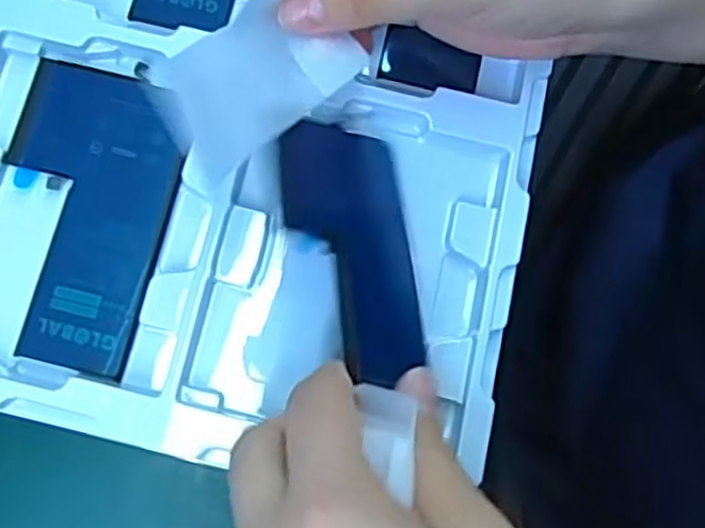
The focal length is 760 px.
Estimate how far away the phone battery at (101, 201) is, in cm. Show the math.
Edges: (120, 74), (35, 361)
Physical size ≈ 11.1 cm
Size in the image = √((120 - 35)² + (361 - 74)²) = 299 px
Depth = focal length · physical size / size in the image = 760 · 11.1 / 299 = 28.2 cm
